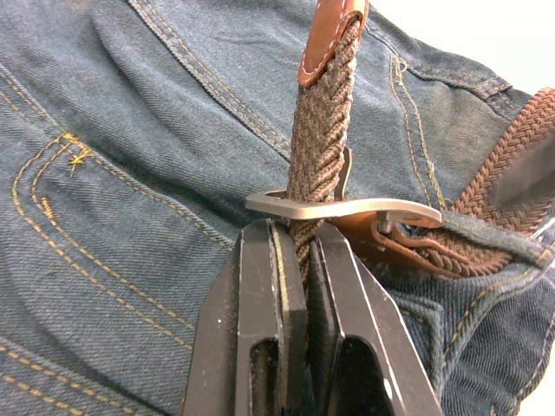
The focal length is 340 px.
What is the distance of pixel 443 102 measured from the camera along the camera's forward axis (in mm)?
213

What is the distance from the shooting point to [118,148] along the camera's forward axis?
15.4 centimetres

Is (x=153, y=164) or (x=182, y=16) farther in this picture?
(x=182, y=16)

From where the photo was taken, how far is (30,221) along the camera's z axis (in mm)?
131

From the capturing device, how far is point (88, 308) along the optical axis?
0.382 feet

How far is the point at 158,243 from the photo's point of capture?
5.17 inches

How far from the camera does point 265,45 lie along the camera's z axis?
0.214 meters

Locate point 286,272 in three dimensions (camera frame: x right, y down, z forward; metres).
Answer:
(0.002, 0.013, 0.067)

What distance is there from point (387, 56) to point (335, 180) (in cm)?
19.0

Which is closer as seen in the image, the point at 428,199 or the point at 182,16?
the point at 428,199

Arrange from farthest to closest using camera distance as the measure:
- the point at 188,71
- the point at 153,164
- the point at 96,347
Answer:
the point at 188,71 > the point at 153,164 > the point at 96,347

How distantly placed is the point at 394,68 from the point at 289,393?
21.9 centimetres

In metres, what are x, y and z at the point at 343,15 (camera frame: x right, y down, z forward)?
(0.016, -0.044, 0.078)

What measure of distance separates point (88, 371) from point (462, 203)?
167mm

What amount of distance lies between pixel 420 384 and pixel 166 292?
3.68 inches

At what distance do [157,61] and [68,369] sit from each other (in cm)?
15.4

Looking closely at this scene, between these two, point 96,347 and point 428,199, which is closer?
point 96,347

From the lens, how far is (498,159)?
6.96 inches

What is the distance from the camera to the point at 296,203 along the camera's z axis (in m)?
0.078

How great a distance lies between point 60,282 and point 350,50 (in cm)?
12.0

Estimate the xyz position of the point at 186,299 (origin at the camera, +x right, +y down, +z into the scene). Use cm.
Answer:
(-3.2, 3.3, 12.2)

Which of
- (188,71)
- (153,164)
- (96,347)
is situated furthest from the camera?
(188,71)

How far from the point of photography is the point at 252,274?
65 millimetres
